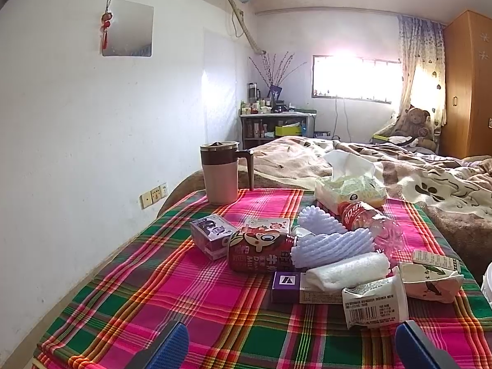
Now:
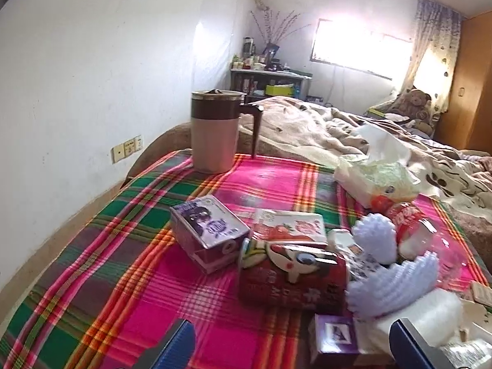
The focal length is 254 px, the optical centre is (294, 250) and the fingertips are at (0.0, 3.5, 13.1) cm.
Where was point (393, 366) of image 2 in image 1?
[334, 306]
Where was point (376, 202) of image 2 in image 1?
[340, 207]
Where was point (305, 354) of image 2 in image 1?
[269, 296]
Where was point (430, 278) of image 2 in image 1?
[361, 244]
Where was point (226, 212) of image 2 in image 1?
[225, 222]
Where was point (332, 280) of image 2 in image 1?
[283, 248]
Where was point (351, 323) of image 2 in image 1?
[298, 275]
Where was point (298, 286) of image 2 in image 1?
[263, 254]
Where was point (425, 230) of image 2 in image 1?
[371, 218]
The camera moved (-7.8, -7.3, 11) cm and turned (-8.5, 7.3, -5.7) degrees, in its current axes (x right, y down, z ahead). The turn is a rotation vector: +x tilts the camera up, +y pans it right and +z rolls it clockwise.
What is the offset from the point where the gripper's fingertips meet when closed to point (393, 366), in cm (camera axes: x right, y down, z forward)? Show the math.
Same point in image 1: (334, 306)
Lens distortion: too large to triangulate
Estimated depth ≈ 18.2 cm
Right of the camera ≈ 8.2 cm
Down from the camera ≈ 9.6 cm
From the fingertips = (right, down, depth) - fingertips = (8.2, 9.6, 18.2) - (0.0, 3.5, 13.1) = (8.2, 6.1, 5.1) cm
Would the fingertips close on that exact spot? no
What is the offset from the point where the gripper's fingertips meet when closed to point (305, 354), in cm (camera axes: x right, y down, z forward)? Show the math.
Same point in image 1: (269, 296)
Lens distortion: small
With the camera's turn undone = (269, 296) rotated by (8.5, -7.3, 5.7) degrees = (234, 254)
Parallax in y = 254 - 354 = -100 px
Pixels from centre = 254 - 250 = 4 px
Depth = (focal length · move down - pixels from centre · move ahead) / parallax = (254 · (-7.3) - 4 · 11) / (-100) = (-1854.2 - 44) / (-100) = -1898.2 / (-100) = 19.0 cm
Right of the camera ≈ 0.9 cm
Down from the camera ≈ 8.2 cm
From the fingertips = (right, down, depth) - fingertips = (0.9, 8.2, 19.0) - (0.0, 3.5, 13.1) = (0.9, 4.7, 5.9) cm
Would the fingertips close on that exact spot? no
